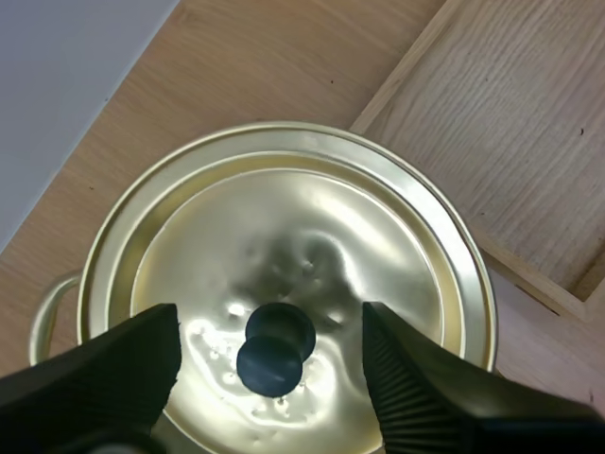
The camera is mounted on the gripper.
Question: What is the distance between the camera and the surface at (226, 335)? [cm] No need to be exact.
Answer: approximately 15 centimeters

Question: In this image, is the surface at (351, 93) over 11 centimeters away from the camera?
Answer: yes

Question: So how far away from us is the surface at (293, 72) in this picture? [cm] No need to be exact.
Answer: approximately 23 centimeters

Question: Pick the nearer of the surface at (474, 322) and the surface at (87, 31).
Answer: the surface at (474, 322)

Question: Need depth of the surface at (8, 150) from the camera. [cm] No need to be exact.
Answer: approximately 25 centimeters

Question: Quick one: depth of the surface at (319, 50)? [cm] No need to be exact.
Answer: approximately 23 centimeters

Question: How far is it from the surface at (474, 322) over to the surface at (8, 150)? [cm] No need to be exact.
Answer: approximately 31 centimeters

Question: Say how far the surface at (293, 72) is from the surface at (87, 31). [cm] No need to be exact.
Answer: approximately 15 centimeters

